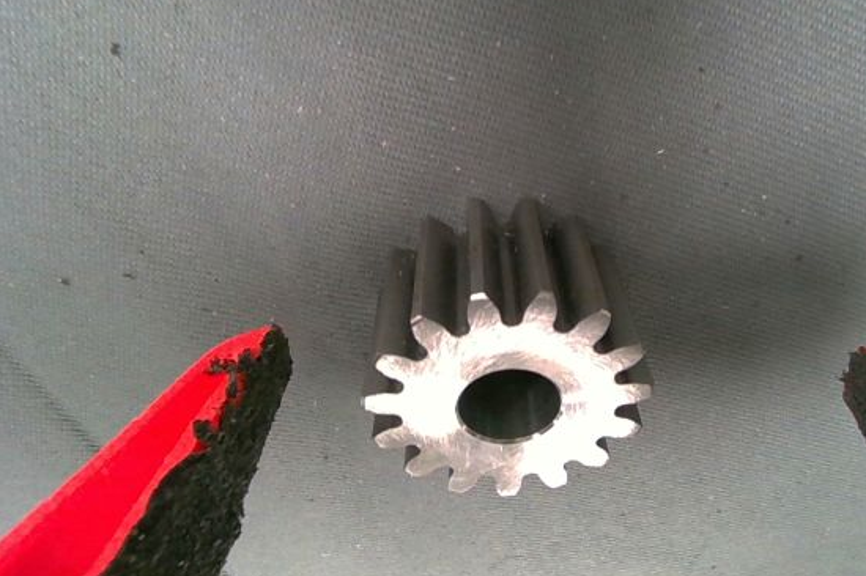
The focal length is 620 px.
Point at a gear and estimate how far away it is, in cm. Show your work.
Pixel: (528, 405)
Edge pixels: (364, 395), (625, 305)
Size in pixels = √((625 − 364)² + (395 − 305)²) = 276 px
Real size ≈ 3.9 cm
Depth = focal length × real size ÷ size in pixels = 620 × 3.9 ÷ 276 = 8.8 cm
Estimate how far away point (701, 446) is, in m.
0.135
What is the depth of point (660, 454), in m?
0.136
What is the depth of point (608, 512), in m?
0.146
